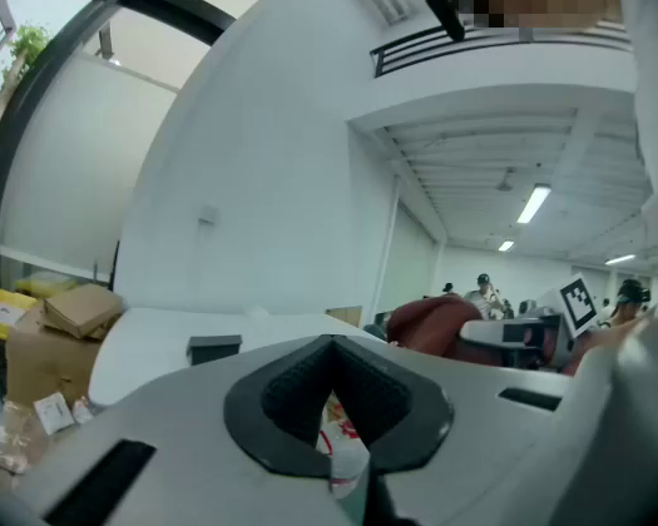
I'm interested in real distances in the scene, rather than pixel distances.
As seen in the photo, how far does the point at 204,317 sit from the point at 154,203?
57.2 cm

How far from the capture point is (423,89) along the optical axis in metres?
0.98

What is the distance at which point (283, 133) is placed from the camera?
101.0cm

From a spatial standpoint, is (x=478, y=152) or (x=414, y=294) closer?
(x=478, y=152)

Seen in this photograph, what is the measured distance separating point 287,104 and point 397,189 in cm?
186.5

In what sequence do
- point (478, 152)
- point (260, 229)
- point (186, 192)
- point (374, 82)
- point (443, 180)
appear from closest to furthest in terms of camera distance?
1. point (186, 192)
2. point (260, 229)
3. point (374, 82)
4. point (478, 152)
5. point (443, 180)

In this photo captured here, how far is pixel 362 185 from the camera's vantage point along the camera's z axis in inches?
70.06

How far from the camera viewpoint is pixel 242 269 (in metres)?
1.01

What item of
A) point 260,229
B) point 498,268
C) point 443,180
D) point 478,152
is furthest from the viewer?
point 498,268

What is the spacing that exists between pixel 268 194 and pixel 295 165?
28.6 cm

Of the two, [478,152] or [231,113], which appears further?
[478,152]

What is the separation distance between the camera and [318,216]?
138.6 centimetres

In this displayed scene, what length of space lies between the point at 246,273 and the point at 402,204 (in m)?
2.86

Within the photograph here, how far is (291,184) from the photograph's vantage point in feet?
3.75

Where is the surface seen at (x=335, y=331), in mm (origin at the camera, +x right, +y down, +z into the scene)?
(37, 400, 1080)

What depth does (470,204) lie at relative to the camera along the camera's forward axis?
9.828 ft

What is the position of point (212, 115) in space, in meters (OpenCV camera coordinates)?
(-0.585, -0.726, 0.687)

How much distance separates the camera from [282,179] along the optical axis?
1.09 metres

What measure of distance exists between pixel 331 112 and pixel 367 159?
0.66m

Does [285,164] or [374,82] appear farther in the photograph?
[374,82]

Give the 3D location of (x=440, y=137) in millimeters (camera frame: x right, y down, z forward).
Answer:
(1237, -1359, 1634)

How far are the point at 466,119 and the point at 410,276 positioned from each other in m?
3.10

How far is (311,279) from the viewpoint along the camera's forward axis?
144.5 cm
